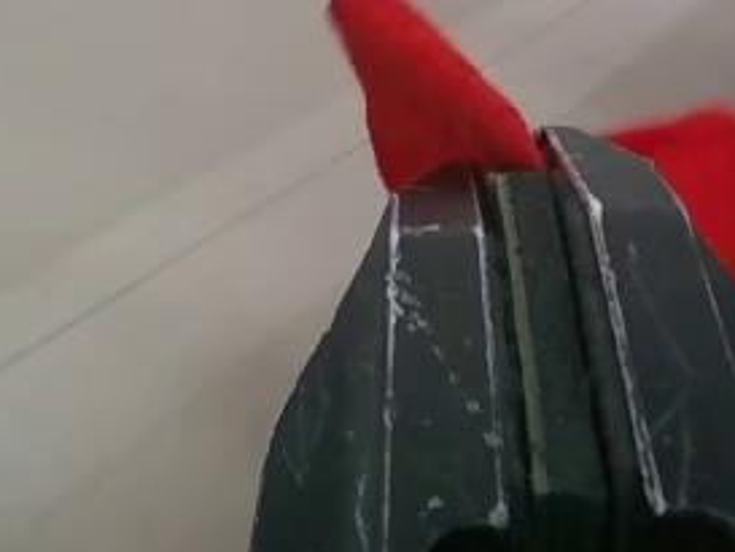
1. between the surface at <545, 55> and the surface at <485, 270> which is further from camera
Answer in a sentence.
The surface at <545, 55>, it's more distant.
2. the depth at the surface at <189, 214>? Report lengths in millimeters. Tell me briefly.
Depth: 265 millimeters.
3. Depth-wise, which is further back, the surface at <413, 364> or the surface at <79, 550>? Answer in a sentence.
That would be the surface at <79, 550>.
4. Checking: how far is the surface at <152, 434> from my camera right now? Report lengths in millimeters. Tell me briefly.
Close to 207 millimeters.
